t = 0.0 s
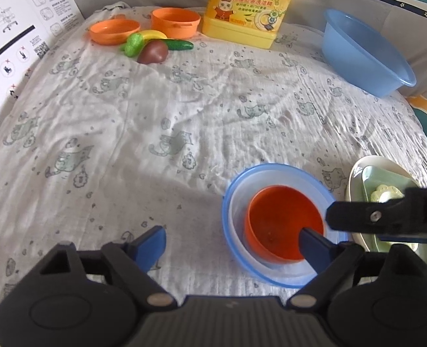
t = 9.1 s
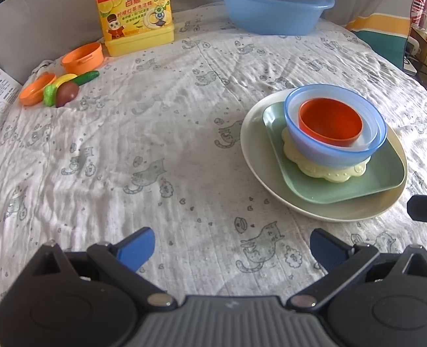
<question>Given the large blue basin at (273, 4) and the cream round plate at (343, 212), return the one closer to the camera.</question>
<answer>The cream round plate</answer>
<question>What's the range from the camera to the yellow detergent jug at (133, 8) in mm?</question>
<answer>Around 374mm</answer>
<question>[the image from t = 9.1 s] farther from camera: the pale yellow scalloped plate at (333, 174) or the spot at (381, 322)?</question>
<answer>The pale yellow scalloped plate at (333, 174)</answer>
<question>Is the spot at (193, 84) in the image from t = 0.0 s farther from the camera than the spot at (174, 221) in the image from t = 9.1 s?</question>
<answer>Yes</answer>
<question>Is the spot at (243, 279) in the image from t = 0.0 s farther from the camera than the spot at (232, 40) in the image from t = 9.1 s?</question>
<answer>No</answer>
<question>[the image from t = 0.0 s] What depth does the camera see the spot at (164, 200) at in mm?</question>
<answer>Around 210mm</answer>
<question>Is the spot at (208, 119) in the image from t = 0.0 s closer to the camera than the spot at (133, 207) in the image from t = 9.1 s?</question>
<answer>No</answer>
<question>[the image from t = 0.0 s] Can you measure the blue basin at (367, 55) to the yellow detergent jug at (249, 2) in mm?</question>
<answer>Around 244mm</answer>
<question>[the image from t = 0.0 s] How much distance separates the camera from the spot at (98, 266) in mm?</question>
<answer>Around 88mm</answer>
